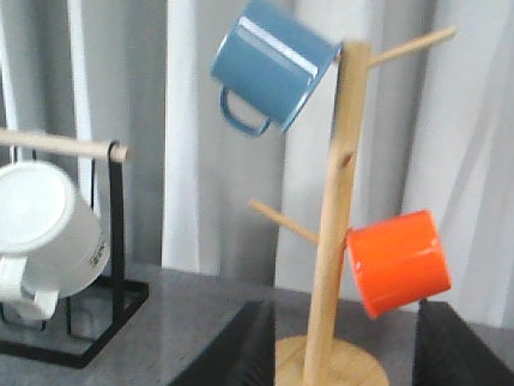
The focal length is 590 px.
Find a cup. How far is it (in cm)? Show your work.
Pixel: (271, 60)
Opposite edges: (221, 42), (307, 99)
Size in the image = √((307 - 221)² + (99 - 42)²) = 103 px
Physical size ≈ 6.8 cm
Depth = focal length × physical size / size in the image = 590 × 6.8 / 103 = 39.0 cm
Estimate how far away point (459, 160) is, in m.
0.579
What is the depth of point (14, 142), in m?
0.519
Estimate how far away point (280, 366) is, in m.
0.519
